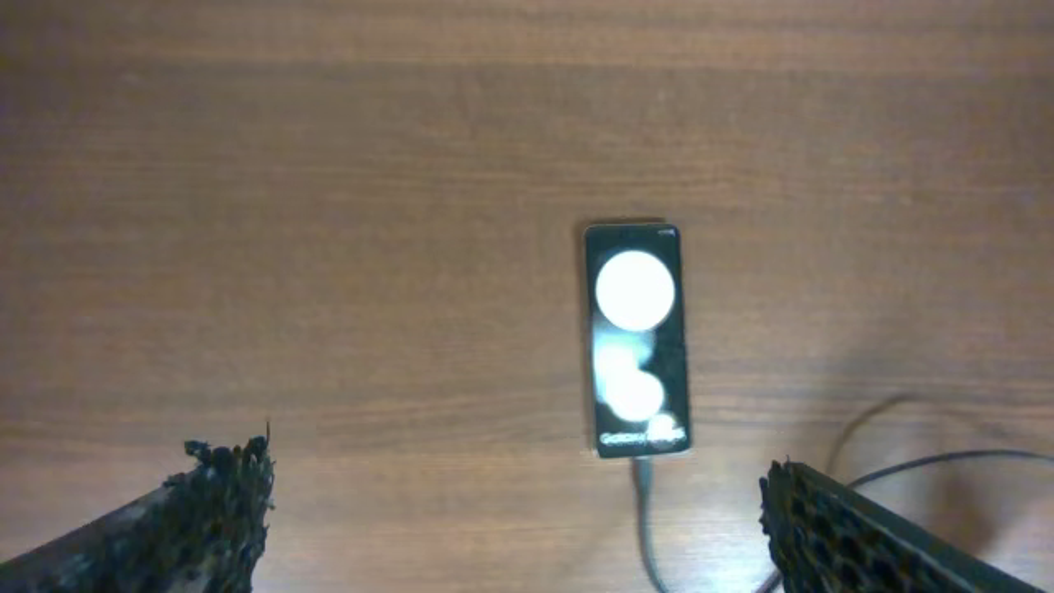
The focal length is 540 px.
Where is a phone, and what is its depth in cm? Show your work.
Position in the image: (638, 354)
Opposite edges: (629, 224), (643, 456)
Span in pixels = √((643 − 629)² + (456 − 224)²) = 232 px
Real span ≈ 16.6 cm
Distance = focal length × real span / span in pixels = 540 × 16.6 / 232 = 38.6 cm
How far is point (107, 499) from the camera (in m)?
0.353
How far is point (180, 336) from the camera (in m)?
0.364
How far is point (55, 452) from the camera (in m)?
0.353
